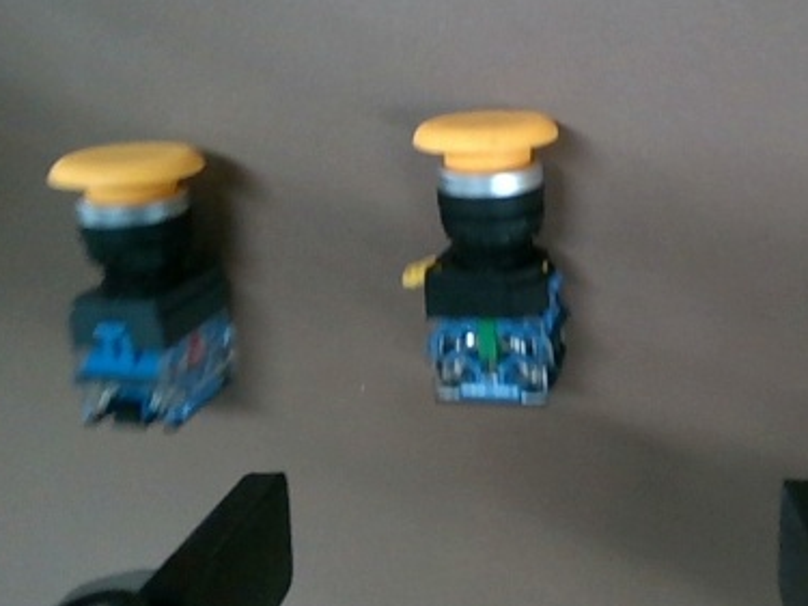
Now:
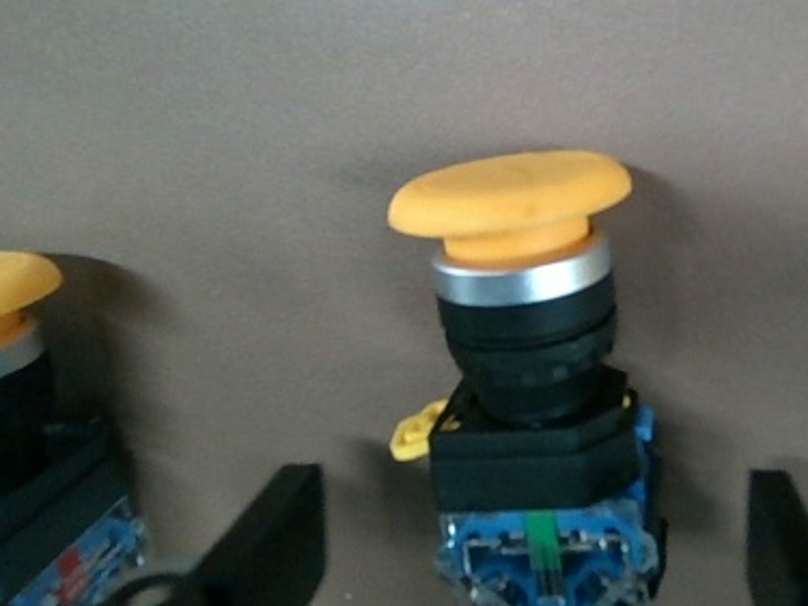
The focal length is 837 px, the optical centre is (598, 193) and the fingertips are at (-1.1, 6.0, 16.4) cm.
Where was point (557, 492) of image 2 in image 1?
[498, 310]
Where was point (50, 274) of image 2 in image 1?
[197, 160]
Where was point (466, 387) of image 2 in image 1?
[449, 250]
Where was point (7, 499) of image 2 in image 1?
[165, 294]
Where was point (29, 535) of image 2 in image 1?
[178, 316]
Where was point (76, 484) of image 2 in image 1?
[201, 294]
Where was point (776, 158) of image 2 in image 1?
[653, 128]
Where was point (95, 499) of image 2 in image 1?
[210, 305]
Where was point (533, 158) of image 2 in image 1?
[501, 112]
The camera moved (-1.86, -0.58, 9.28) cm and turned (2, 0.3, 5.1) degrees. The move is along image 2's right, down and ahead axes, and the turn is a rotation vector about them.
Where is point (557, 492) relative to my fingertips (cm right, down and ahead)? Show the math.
In image 1: (498, 310)
Lens distortion: small
Without the rotation = (498, 310) rotated by (-2, -0.3, -5.1) degrees = (505, 349)
Shift in y = 349 − 492 = -143 px
Pixels from centre = 349 − 193 = 156 px
Depth = (focal length × move down − pixels from centre × move ahead) ÷ shift = (837 × (-0.58) − 156 × 9.28) ÷ (-143) = (-485.46 − 1447.68) ÷ (-143) = -1933.14 ÷ (-143) = 13.5 cm
Right of the camera = (x − centre x) × depth ÷ focal length = (557 − 598) × 13.5 ÷ 837 = -0.7 cm
Down from the camera = (y − centre y) × depth ÷ focal length = (492 − 193) × 13.5 ÷ 837 = 4.8 cm
Offset = (right, down, depth) − fingertips = (-0.7, 4.8, 13.5) − (-1.1, 6.0, 16.4) = (0.4, -1.2, -2.9) cm
Between the fingers? maybe
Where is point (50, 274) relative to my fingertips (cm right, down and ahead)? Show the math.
In image 1: (197, 160)
Lens distortion: small
Without the rotation = (197, 160) rotated by (-2, -0.3, -5.1) degrees = (192, 225)
Shift in x = 192 − 50 = 142 px
Pixels from centre = 192 − 598 = -406 px
Depth = (focal length × move right − pixels from centre × move ahead) ÷ shift = (837 × (-1.86) − (-406) × 9.28) ÷ 142 = (-1556.82 − (-3767.68)) ÷ 142 = 2210.86 ÷ 142 = 15.6 cm
Right of the camera = (x − centre x) × depth ÷ focal length = (50 − 598) × 15.6 ÷ 837 = -10.2 cm
Down from the camera = (y − centre y) × depth ÷ focal length = (274 − 193) × 15.6 ÷ 837 = 1.5 cm
Offset = (right, down, depth) − fingertips = (-10.2, 1.5, 15.6) − (-1.1, 6.0, 16.4) = (-9.1, -4.5, -0.8) cm
Between the fingers? no
